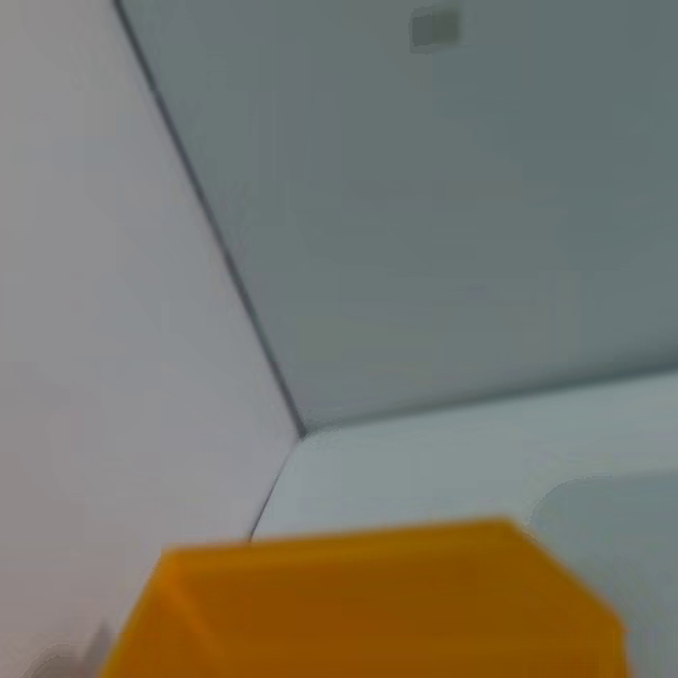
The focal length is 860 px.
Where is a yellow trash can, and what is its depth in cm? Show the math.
Position in the image: (365, 601)
Edge pixels: (140, 598), (599, 598)
Apparent span = 599 − 140 = 459 px
True span ≈ 21.9 cm
Depth = focal length × true span / apparent span = 860 × 21.9 / 459 = 41.0 cm
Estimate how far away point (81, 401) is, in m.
0.530
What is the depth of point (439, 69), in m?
0.557
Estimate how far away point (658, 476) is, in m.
0.534
